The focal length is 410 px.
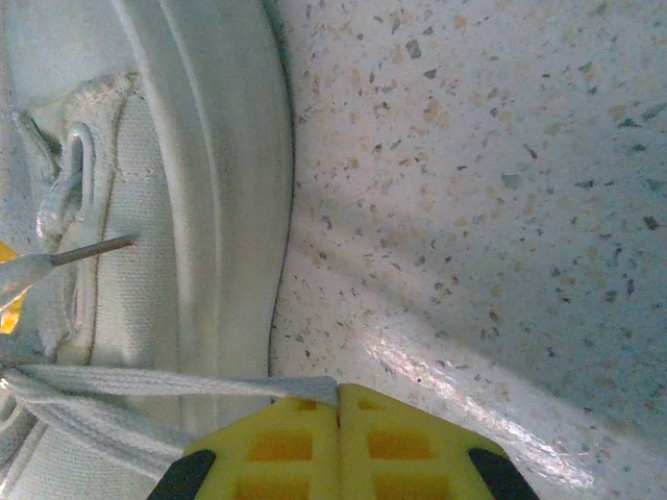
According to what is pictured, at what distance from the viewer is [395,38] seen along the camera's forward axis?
0.334ft

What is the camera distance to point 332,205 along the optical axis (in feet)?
0.398

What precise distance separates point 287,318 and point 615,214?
9.9 centimetres

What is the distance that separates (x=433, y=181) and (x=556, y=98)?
32 mm

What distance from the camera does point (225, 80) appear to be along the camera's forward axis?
100mm

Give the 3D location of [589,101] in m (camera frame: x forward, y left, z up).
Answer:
(0.082, -0.051, 0.031)

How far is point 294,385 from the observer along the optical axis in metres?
0.086

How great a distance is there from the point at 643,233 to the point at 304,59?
9.5cm

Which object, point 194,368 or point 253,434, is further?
point 194,368

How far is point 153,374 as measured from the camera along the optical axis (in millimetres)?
100

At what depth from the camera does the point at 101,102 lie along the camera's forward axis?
9.2cm

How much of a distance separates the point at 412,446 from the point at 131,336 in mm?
72

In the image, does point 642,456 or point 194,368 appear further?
point 194,368

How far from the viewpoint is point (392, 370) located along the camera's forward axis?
0.394 ft

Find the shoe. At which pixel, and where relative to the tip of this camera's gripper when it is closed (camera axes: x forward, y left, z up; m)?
(208, 208), offset (0.008, 0.033, 0.046)

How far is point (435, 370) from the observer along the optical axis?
0.112m

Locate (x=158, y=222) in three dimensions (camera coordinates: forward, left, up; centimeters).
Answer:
(9.8, 4.2, 0.8)
